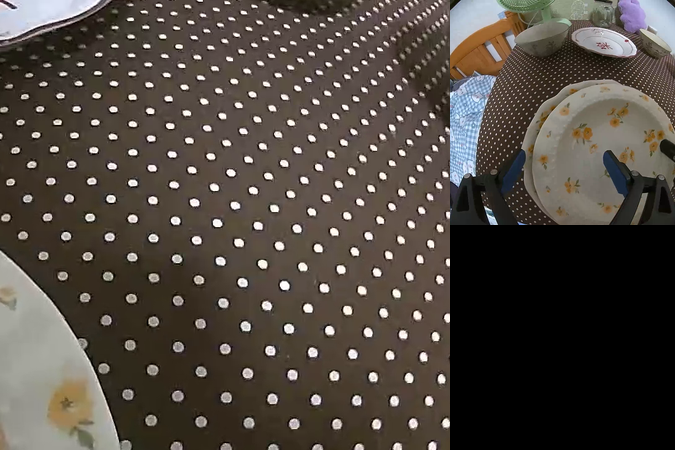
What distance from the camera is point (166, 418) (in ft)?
0.505

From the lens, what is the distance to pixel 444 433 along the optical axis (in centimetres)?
17.3

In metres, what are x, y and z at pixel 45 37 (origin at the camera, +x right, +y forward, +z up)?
(-0.085, 0.250, 0.102)

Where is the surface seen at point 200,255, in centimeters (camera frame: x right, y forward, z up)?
(-0.9, 19.0, -1.1)

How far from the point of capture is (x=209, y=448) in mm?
152

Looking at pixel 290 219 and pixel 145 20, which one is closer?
pixel 290 219

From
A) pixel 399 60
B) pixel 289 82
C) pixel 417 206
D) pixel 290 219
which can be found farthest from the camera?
pixel 399 60

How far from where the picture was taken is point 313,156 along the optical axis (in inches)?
9.06

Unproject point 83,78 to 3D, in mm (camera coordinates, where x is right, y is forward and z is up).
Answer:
(-61, 232, 71)

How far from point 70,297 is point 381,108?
188mm

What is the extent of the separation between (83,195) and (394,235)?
0.129 m

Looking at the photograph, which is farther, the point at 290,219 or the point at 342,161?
the point at 342,161

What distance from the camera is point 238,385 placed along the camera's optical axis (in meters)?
0.165

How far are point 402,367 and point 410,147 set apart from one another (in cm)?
11.6

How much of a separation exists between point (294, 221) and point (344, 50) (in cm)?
13.6

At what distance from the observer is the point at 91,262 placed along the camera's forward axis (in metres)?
0.179

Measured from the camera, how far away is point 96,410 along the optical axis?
0.356ft

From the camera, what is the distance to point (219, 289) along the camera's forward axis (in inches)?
7.22

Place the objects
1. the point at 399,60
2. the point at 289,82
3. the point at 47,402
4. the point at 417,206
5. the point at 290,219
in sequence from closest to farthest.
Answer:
the point at 47,402
the point at 290,219
the point at 417,206
the point at 289,82
the point at 399,60

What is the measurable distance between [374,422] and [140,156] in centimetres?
13.5

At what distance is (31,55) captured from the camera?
0.240m

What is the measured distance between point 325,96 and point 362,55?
5.7 centimetres

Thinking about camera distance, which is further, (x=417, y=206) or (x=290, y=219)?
(x=417, y=206)
